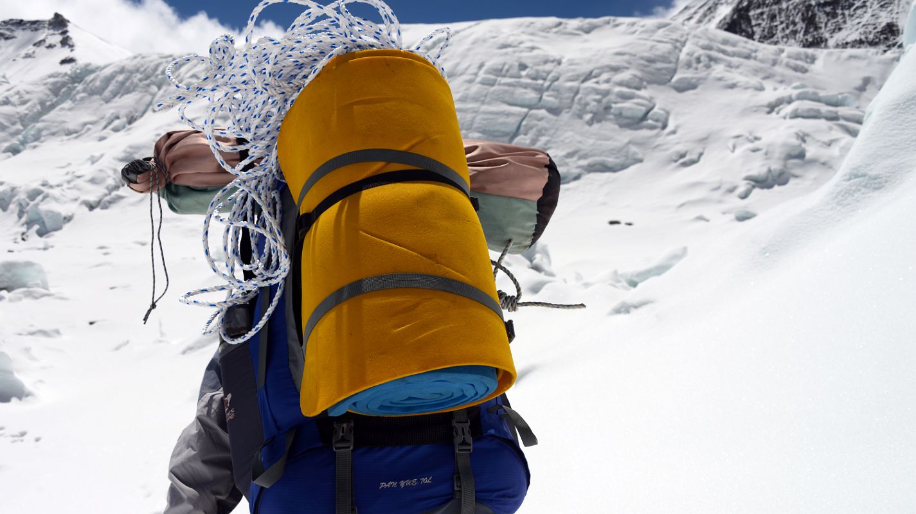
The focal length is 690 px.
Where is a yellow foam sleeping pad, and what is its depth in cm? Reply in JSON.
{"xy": [387, 242], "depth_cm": 98.2}
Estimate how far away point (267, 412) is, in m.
1.167
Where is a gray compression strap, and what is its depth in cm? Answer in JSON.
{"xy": [398, 284], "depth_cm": 96.0}
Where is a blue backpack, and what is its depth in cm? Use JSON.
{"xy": [355, 440], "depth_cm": 110.4}
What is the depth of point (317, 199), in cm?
107.7
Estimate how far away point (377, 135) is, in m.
1.049
